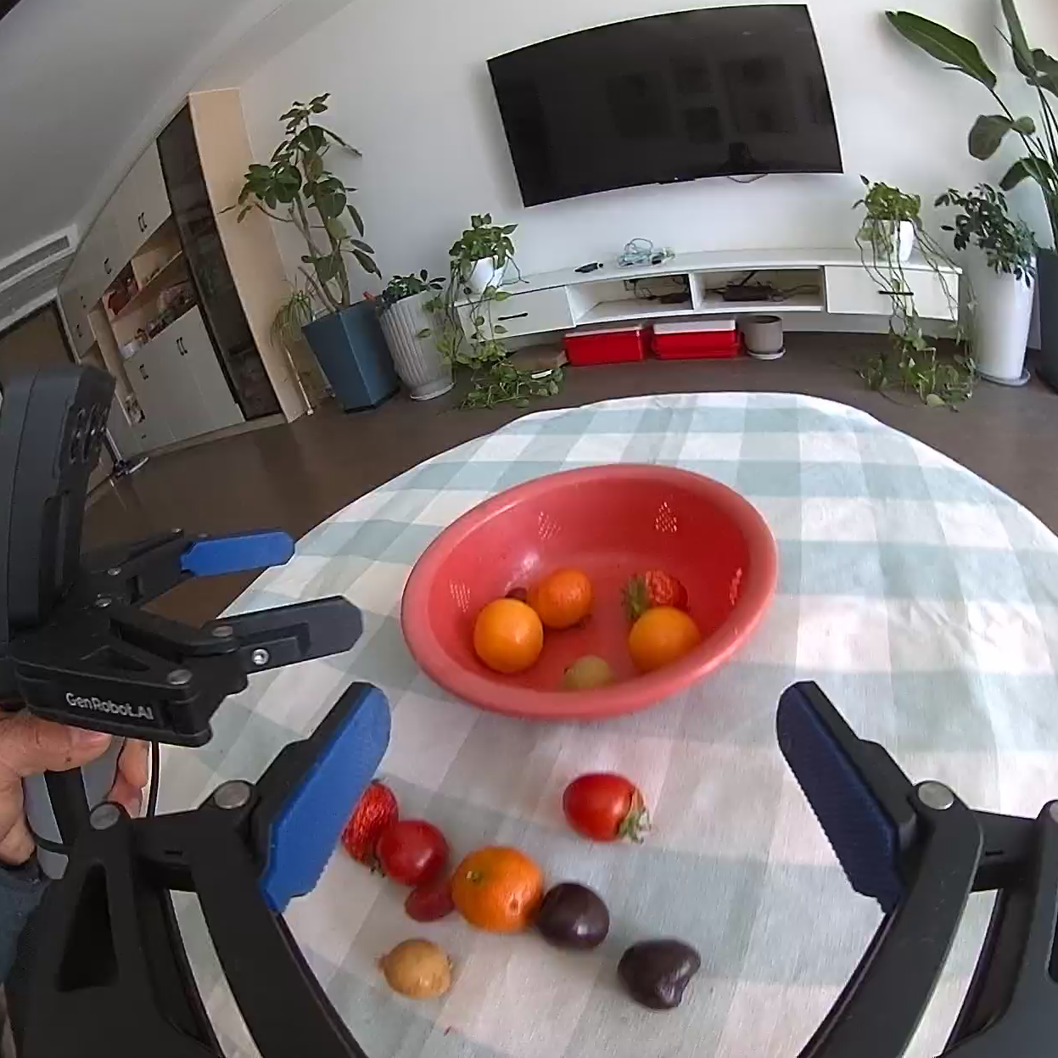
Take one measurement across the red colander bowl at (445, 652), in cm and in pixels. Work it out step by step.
Physical size ≈ 18.3 cm
Edge pixels: (402, 629), (777, 559)
Size in pixels = sqrt((777 - 402)^2 + (629 - 559)^2) = 381 px
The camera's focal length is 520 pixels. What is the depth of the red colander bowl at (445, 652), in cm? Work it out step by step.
Distance from the camera = focal length * physical size / size in pixels = 520 * 18.3 / 381 = 25.0 cm
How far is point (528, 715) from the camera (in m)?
0.19
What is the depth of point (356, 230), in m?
2.11
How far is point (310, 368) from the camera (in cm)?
258.4
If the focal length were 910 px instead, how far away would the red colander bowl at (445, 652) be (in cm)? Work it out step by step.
Distance from the camera = focal length * physical size / size in pixels = 910 * 18.3 / 381 = 43.7 cm
